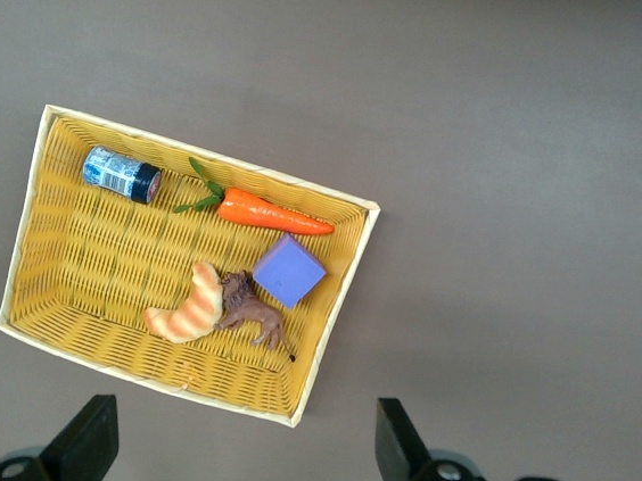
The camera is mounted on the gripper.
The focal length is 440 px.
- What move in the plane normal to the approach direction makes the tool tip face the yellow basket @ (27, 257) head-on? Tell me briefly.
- 277 millimetres left and 8 millimetres up.
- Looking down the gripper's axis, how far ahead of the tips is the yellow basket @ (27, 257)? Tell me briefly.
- Still 346 millimetres.
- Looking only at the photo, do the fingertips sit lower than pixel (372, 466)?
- No.
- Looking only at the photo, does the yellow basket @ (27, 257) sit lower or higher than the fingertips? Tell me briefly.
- In the photo, the yellow basket @ (27, 257) appears higher than the fingertips.
